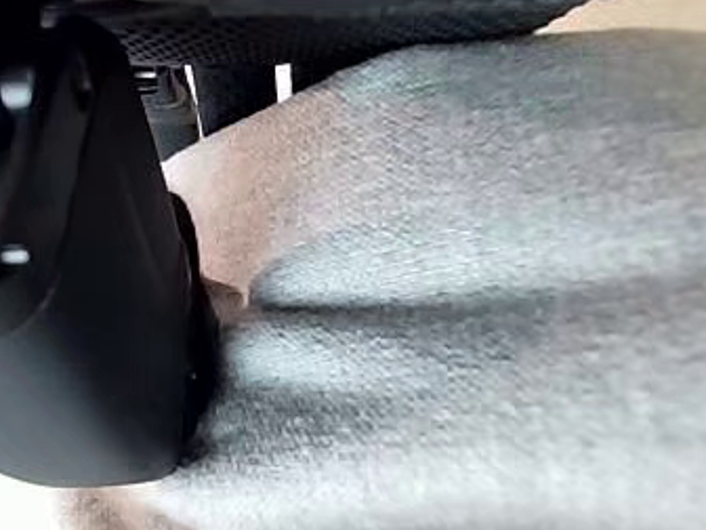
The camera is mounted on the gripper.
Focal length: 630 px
<question>How far from the camera would you say the spot at (36, 329) is? Answer in a sentence.</question>
<answer>The image puts the spot at (36, 329) at a depth of 5.9 cm.</answer>
<question>Checking: how far is the spot at (404, 11) from my camera right now? Answer in a sentence.</question>
<answer>The estimated depth of the spot at (404, 11) from the camera is 7.4 cm.</answer>
<question>Need depth of the spot at (129, 217) from the camera. Tell me briefly.</question>
<answer>The depth of the spot at (129, 217) is 6.9 cm.</answer>
<question>So how far is the spot at (129, 217) from the spot at (623, 526)? Answer in a sentence.</question>
<answer>distance from the spot at (129, 217) to the spot at (623, 526) is roughly 6.9 cm</answer>
<question>Tell me the distance between the camera and the spot at (326, 306). Answer in a sentence.</question>
<answer>In camera coordinates, the spot at (326, 306) has a depth of 8.4 cm.</answer>
